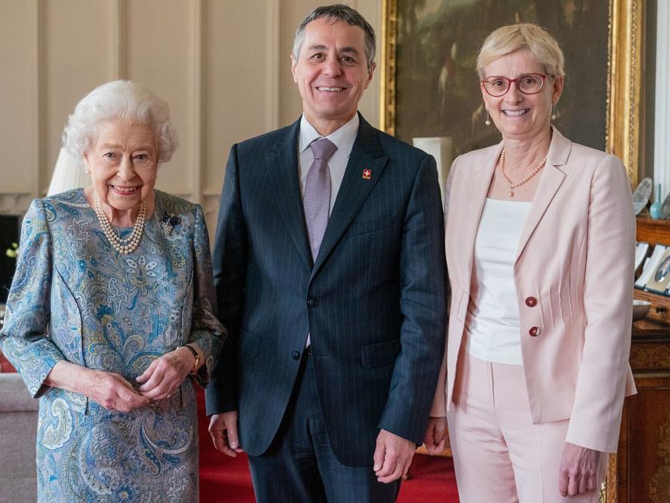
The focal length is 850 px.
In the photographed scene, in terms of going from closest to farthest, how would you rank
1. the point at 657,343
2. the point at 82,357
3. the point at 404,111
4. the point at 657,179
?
1. the point at 82,357
2. the point at 657,343
3. the point at 657,179
4. the point at 404,111

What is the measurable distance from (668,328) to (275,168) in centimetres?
184

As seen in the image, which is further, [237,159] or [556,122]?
[556,122]

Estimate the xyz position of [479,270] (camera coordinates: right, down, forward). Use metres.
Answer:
(0.38, 0.05, 2.25)

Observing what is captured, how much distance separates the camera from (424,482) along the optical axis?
475 centimetres

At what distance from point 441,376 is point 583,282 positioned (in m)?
0.46

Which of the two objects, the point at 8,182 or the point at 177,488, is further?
the point at 8,182

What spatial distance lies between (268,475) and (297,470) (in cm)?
9

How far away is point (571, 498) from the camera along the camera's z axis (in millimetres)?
2112

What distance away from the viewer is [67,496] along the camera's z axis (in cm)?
209

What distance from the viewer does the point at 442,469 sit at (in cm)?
498

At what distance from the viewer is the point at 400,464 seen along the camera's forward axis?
2.24 metres

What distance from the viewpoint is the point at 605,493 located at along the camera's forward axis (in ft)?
11.2

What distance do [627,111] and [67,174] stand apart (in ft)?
9.68

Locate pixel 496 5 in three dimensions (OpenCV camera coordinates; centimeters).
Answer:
(104, -158, 550)

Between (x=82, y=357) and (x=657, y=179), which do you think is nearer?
(x=82, y=357)

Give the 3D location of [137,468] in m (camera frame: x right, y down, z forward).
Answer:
(-0.49, 0.54, 2.14)

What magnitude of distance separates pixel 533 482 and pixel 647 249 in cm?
225

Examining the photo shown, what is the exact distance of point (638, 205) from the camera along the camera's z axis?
4223mm

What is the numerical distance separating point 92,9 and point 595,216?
5.72 metres

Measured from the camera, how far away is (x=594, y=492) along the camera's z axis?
2.12 m

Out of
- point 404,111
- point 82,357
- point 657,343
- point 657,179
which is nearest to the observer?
point 82,357

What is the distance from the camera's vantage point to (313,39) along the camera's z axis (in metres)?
2.29
